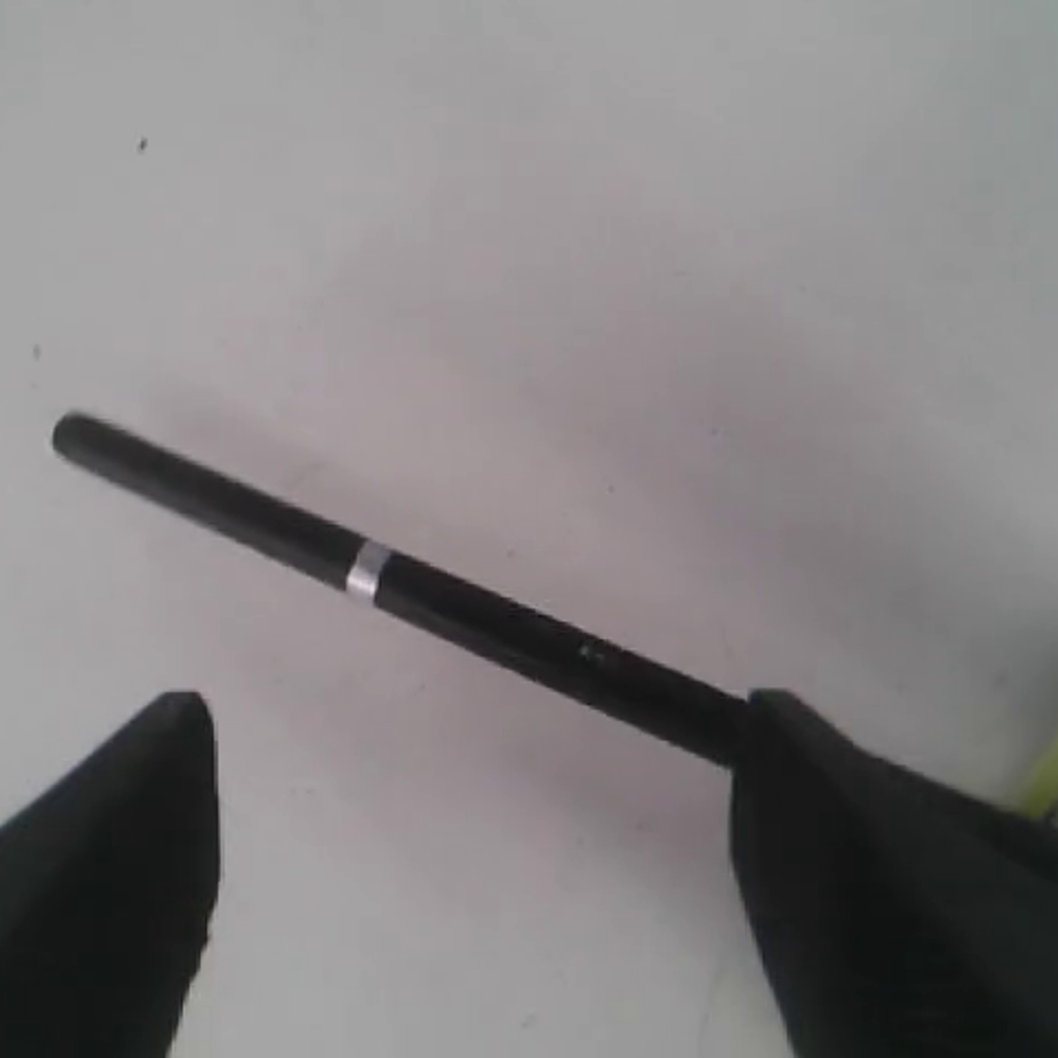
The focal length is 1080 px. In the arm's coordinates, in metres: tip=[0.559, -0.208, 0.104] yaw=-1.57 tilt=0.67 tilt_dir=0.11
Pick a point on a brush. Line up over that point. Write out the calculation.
Brush: pixel (468, 611)
Spot straight below the gripper: (507, 789)
Gap right in the image ≈ -0.004 m
Gap up in the image ≈ 0.026 m
Image right, in the arm's axes = (cos(yaw), sin(yaw)) = (cos(-1.57), sin(-1.57)) = (0.001, -1.000)
Image up, in the arm's axes = (-sin(yaw), cos(yaw)) = (1.000, 0.001)
Move = gap right × image right + gap up × image up = -0.004 × (0.001, -1.000) + 0.026 × (1.000, 0.001) = (0.026, 0.004) m
Goal = tip + move = (0.559, -0.208) + (0.026, 0.004) = (0.585, -0.204) m
Length of the move = √(0.026² + 0.004²) = 0.026 m
Already lined up (within 0.02 m)? 0.026 ≥ 0.02, so no
